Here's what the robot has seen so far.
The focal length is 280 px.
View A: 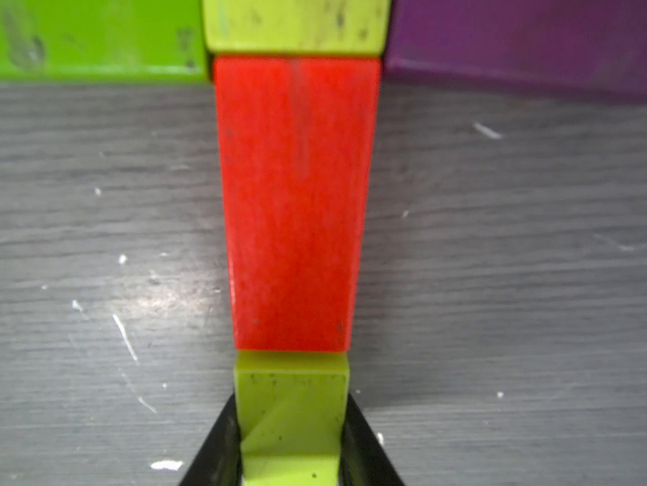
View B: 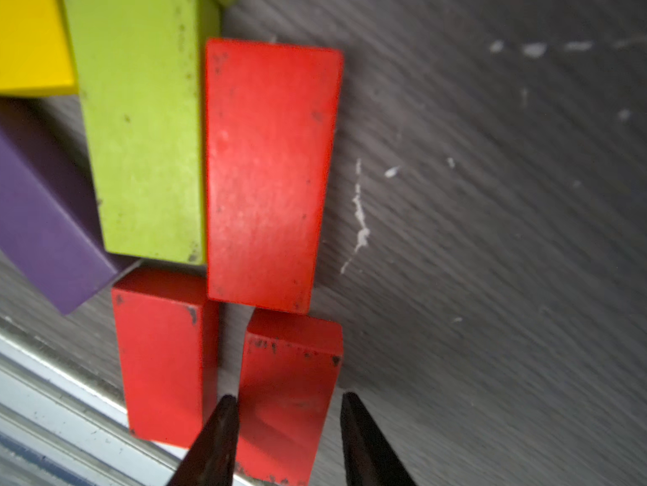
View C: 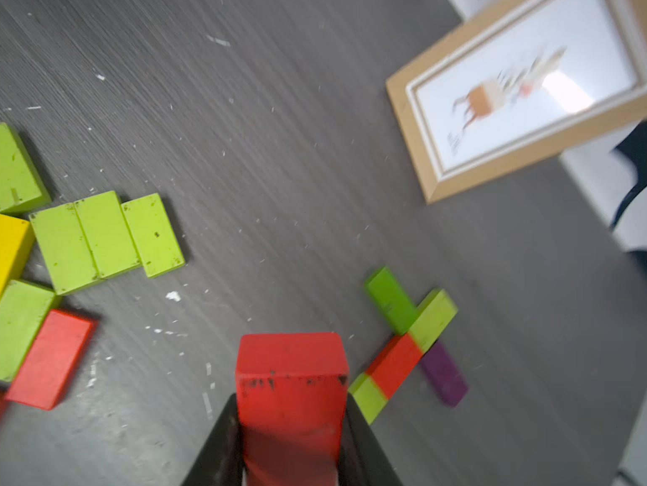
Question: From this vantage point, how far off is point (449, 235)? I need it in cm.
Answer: 33.8

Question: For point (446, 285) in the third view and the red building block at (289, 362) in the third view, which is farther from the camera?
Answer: point (446, 285) in the third view

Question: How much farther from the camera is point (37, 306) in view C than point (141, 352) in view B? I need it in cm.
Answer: 9.7

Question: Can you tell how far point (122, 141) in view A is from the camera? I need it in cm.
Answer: 5.8

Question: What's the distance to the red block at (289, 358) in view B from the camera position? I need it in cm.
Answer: 8.2

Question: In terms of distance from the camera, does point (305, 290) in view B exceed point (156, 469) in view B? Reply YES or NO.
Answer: NO

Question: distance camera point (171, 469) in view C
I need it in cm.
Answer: 20.4

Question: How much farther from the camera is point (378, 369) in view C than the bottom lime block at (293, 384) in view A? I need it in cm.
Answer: 19.5

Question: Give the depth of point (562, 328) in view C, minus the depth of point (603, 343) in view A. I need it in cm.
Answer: 28.7

